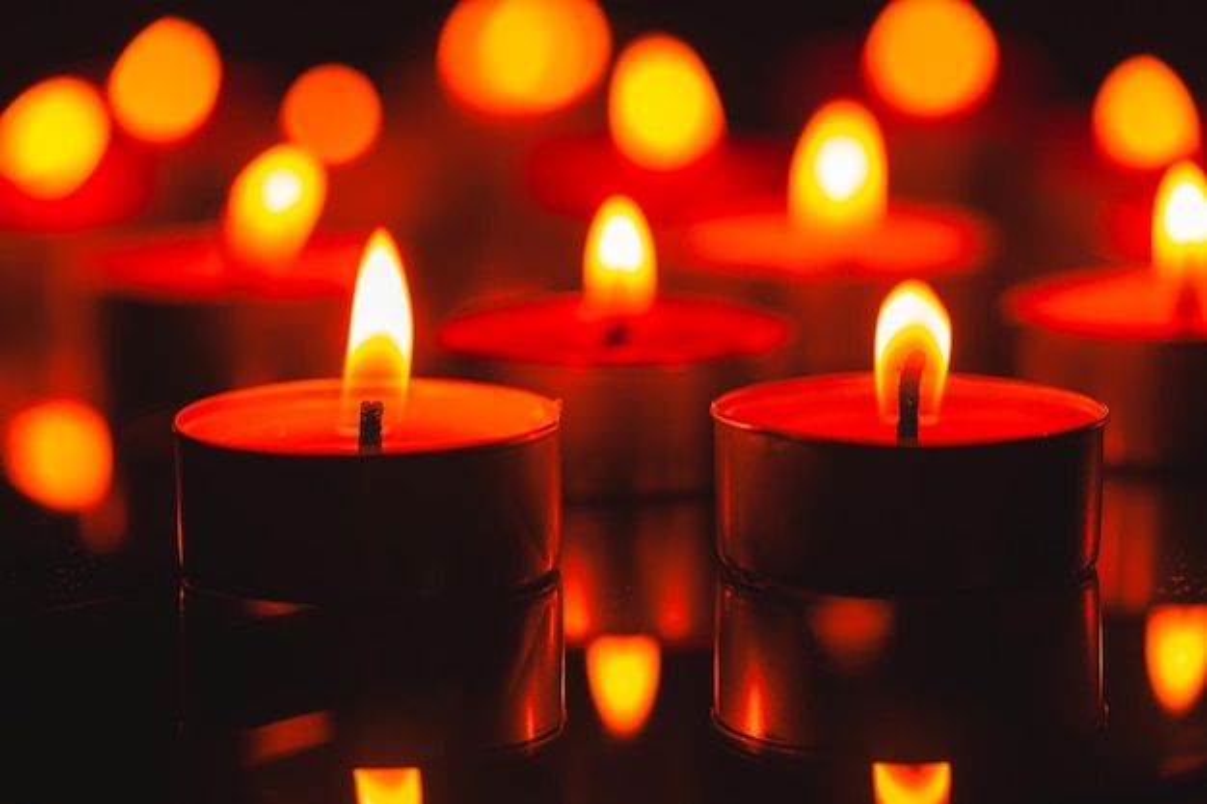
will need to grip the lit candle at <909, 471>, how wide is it 3.7 cm.
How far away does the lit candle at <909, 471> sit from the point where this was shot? 33.1 cm.
